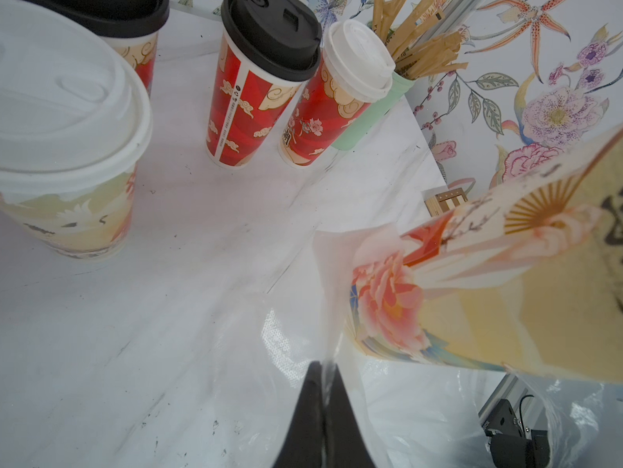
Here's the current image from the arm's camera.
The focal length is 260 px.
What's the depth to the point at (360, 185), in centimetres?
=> Looks like 46.7 cm.
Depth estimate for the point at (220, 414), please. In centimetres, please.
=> It's about 25.9 cm away.
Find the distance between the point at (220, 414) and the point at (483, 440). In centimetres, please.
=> 39.9 cm
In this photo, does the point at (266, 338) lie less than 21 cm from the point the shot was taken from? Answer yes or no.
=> no
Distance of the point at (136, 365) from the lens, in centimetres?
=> 24.1 cm.
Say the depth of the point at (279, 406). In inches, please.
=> I'd estimate 11.3 in.
